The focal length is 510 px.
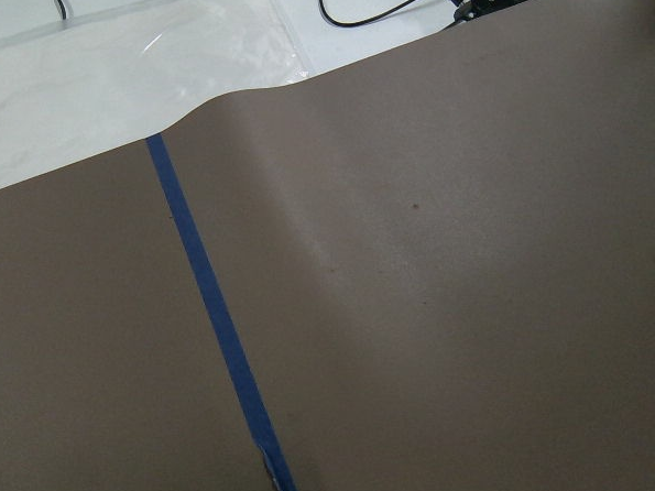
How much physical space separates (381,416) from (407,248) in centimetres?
8.9

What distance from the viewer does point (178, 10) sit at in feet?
1.75

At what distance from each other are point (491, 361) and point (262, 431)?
112 mm

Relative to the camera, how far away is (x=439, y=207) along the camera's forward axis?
28.6 centimetres

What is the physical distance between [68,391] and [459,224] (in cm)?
21.7

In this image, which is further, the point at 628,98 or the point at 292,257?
the point at 628,98

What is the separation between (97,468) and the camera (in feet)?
0.75

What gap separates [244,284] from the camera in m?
0.27

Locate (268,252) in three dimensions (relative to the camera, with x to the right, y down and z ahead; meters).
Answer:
(-0.032, 0.004, 0.276)

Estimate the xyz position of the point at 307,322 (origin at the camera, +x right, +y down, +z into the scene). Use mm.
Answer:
(-10, 39, 257)

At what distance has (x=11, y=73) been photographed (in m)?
0.50

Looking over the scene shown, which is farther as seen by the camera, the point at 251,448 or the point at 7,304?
the point at 7,304

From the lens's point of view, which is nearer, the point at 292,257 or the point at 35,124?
the point at 292,257

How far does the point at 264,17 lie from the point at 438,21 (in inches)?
6.92

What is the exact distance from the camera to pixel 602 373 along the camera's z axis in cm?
23.9

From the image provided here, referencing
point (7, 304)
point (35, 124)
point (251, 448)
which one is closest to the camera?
point (251, 448)

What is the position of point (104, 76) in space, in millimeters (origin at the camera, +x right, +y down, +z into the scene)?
(-214, -162, 491)

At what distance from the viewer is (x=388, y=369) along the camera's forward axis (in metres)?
0.24

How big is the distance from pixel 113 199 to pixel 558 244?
0.25m

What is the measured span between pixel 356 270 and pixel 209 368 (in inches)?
3.50

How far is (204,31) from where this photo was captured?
518mm

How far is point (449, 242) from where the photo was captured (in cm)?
27.5

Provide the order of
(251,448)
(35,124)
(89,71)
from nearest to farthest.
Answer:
(251,448) → (35,124) → (89,71)
